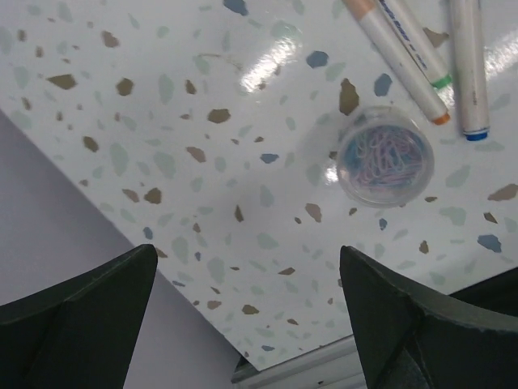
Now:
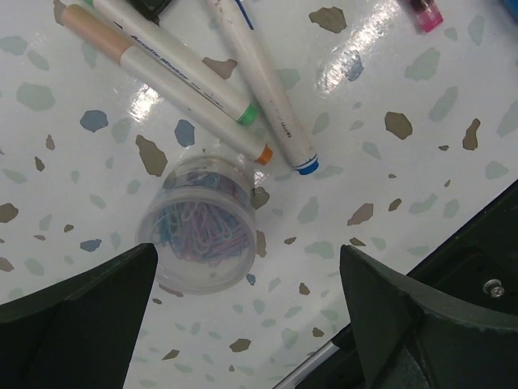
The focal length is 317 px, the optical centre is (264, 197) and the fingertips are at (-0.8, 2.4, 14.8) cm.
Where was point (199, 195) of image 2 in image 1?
[396, 128]
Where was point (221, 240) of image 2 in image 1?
[393, 172]
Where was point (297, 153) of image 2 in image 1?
[474, 120]
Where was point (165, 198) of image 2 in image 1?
[363, 126]
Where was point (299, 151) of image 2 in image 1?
[477, 119]
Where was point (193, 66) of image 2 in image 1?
[418, 31]
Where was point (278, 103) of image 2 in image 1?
[476, 74]
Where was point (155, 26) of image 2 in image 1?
out of view
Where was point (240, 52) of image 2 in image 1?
[462, 25]
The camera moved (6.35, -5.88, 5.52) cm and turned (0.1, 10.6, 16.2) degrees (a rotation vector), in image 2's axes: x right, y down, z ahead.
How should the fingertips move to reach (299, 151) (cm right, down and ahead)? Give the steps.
Match in image 1: (477, 119)
Lens distortion: small
With the camera's turn undone = (477, 119) rotated by (-0.1, -10.6, -16.2) degrees = (375, 83)
Shift in x = 375 − 299 = 76 px
Pixels from centre = 375 − 264 = 111 px
Depth = (focal length × move right − pixels from centre × move ahead) / shift = (317 × 6.35 − 111 × 5.52) / 76 = (2012.95 − 612.72) / 76 = 1400.23 / 76 = 18.4 cm
Right of the camera = (x − centre x) × depth / focal length = (299 − 264) × 18.4 / 317 = 2.0 cm
Down from the camera = (y − centre y) × depth / focal length = (151 − 197) × 18.4 / 317 = -2.7 cm
Offset = (right, down, depth) − fingertips = (2.0, -2.7, 18.4) − (-0.8, 2.4, 14.8) = (2.8, -5.1, 3.6) cm
Is that point where the fingertips would close? no
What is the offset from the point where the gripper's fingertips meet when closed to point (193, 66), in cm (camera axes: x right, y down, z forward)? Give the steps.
Match in image 1: (418, 31)
Lens distortion: small
With the camera's turn undone = (418, 31) rotated by (-0.1, -10.6, -16.2) degrees = (303, 14)
Shift in x = 303 − 193 = 110 px
Pixels from centre = 303 − 264 = 39 px
Depth = (focal length × move right − pixels from centre × move ahead) / shift = (317 × 6.35 − 39 × 5.52) / 110 = (2012.95 − 215.28) / 110 = 1797.67 / 110 = 16.3 cm
Right of the camera = (x − centre x) × depth / focal length = (193 − 264) × 16.3 / 317 = -3.7 cm
Down from the camera = (y − centre y) × depth / focal length = (66 − 197) × 16.3 / 317 = -6.7 cm
Offset = (right, down, depth) − fingertips = (-3.7, -6.7, 16.3) − (-0.8, 2.4, 14.8) = (-2.9, -9.1, 1.5) cm
Is that point where the fingertips would close? no
